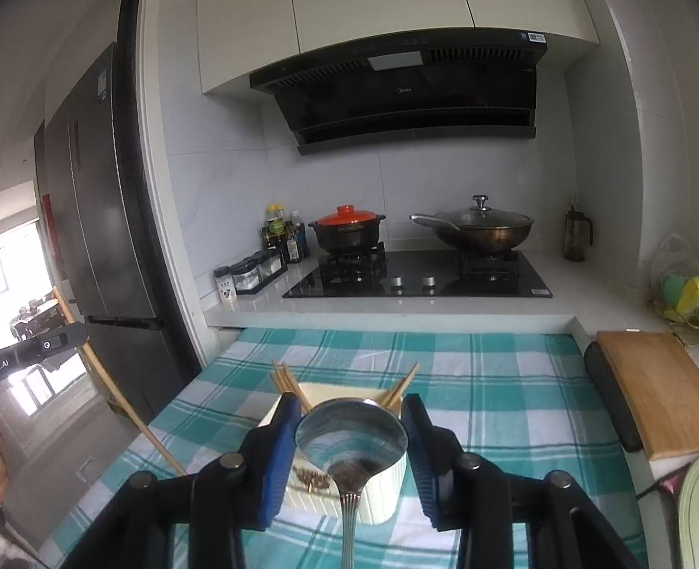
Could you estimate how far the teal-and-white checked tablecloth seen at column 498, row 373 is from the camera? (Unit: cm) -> Estimated at 53.9 cm.
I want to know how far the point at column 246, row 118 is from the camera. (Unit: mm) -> The camera is 1110 mm from the point at column 246, row 118.
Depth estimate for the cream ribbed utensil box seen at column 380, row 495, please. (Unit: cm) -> Its depth is about 28.2 cm.
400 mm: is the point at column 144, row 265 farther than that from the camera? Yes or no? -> yes
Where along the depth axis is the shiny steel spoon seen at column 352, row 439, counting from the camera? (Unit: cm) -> 10.6 cm, roughly.
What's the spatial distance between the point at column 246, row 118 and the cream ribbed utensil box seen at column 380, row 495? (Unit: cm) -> They're about 131.3 cm apart.
